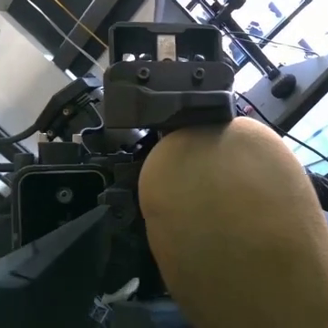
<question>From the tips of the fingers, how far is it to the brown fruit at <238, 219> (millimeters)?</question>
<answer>36 mm.</answer>
